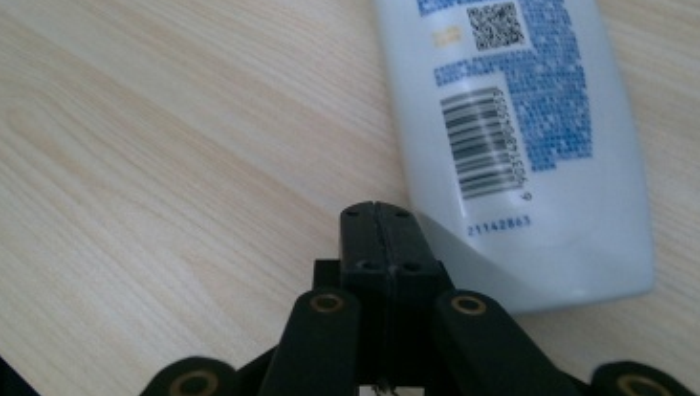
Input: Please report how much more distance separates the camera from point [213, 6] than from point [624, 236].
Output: About 59 millimeters.
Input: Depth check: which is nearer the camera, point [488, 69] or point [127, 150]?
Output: Point [488, 69].
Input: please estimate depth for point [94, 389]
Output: About 135 millimeters.
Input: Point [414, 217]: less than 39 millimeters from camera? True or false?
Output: False.
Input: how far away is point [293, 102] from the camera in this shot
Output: About 147 millimeters.
